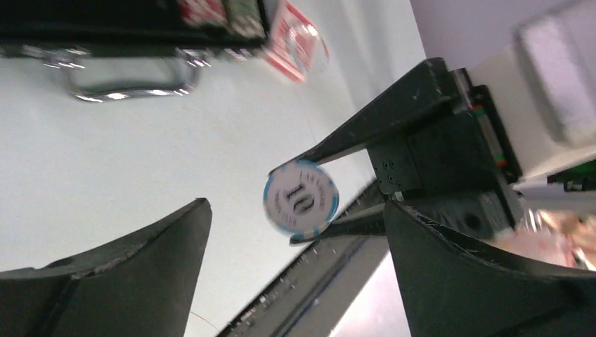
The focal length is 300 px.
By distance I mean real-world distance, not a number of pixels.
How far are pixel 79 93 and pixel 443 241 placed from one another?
0.28 m

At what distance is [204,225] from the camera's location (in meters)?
0.14

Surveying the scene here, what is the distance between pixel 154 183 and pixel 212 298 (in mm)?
132

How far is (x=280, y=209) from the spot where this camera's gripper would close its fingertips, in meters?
0.02

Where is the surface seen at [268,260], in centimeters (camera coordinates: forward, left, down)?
(36.0, 3.8, 10.9)

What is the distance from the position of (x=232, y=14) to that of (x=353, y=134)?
21.3 cm

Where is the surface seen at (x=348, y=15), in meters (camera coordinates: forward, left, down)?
(0.503, -0.081, -0.257)

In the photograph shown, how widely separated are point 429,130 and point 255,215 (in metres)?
0.24

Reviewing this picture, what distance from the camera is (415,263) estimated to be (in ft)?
0.35

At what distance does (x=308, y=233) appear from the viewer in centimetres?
16.5

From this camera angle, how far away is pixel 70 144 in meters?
0.24

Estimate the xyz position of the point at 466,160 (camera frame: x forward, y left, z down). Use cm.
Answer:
(14.8, -8.2, -0.4)

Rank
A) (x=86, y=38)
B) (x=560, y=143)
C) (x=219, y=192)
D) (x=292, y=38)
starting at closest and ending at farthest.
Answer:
1. (x=560, y=143)
2. (x=86, y=38)
3. (x=219, y=192)
4. (x=292, y=38)

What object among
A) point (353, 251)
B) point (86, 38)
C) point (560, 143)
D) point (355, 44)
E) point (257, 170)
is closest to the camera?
point (560, 143)

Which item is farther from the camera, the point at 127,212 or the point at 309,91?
the point at 309,91

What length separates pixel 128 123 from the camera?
26.9cm

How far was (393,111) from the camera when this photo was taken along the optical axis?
0.16m

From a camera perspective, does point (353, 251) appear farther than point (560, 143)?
Yes

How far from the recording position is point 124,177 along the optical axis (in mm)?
264

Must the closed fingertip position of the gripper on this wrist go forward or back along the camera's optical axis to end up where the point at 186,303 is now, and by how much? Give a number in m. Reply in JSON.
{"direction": "back", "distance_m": 0.033}

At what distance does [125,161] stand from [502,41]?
0.75 meters

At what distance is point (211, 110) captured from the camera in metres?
0.32

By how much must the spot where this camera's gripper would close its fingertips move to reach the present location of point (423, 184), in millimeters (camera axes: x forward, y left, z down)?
(31, -76, -8)

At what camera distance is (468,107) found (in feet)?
0.48

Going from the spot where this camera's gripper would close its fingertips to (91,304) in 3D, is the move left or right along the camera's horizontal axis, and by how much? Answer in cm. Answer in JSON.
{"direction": "left", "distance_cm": 4.2}

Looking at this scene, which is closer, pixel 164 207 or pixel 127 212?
pixel 127 212

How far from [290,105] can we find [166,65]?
16.0cm
